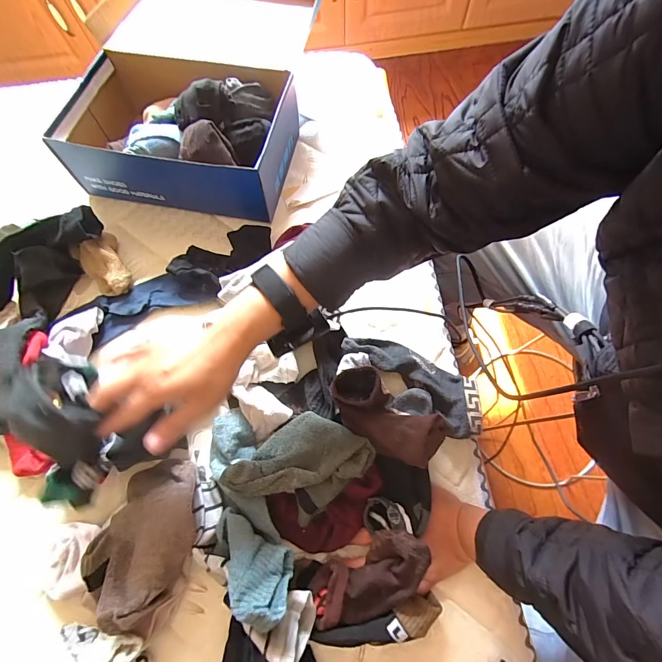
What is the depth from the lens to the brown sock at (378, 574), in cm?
36.7
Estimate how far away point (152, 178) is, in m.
0.496
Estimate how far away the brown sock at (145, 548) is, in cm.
37.2
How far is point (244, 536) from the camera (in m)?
0.356
